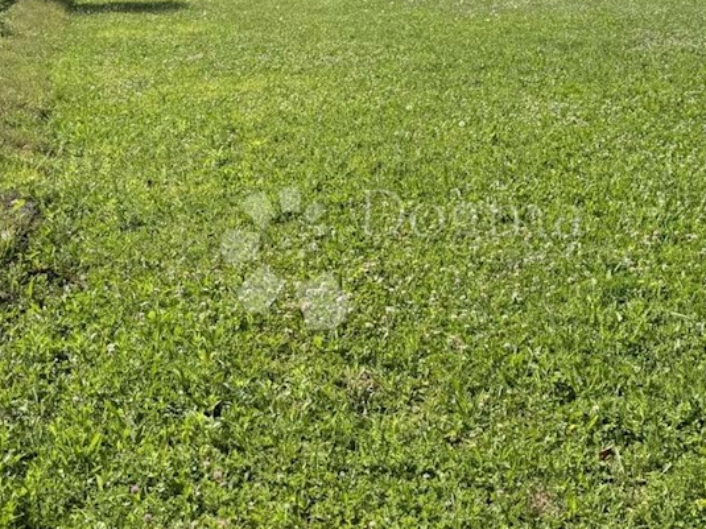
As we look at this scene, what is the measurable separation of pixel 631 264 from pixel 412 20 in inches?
382

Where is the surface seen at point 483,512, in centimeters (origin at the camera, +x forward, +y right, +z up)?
(304, 44, -83)

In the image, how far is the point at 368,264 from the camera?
5.04 m

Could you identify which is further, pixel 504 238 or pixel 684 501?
pixel 504 238

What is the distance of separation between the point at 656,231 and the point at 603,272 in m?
0.61

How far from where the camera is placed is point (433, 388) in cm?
380

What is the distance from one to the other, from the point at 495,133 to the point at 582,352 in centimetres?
353

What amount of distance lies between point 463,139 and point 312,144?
121 cm

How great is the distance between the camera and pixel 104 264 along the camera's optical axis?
535cm

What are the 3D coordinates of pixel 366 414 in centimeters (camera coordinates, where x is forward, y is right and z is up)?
(368, 6, -61)

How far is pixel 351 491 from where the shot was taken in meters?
3.22

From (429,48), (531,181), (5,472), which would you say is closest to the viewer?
(5,472)

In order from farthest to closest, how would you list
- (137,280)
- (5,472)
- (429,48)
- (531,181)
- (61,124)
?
1. (429,48)
2. (61,124)
3. (531,181)
4. (137,280)
5. (5,472)

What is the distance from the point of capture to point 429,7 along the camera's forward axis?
49.5 feet

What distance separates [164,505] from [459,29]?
10.1m

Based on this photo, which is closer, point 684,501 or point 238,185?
point 684,501

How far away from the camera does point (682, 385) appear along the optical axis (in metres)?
3.55

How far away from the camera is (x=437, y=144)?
22.9ft

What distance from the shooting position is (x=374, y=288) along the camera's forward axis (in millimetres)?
4762

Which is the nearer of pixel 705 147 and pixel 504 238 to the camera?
pixel 504 238

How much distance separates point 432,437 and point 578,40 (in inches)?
324

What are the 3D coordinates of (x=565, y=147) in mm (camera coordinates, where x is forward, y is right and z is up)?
(6627, 1582, 872)

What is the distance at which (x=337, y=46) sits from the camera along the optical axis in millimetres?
11740
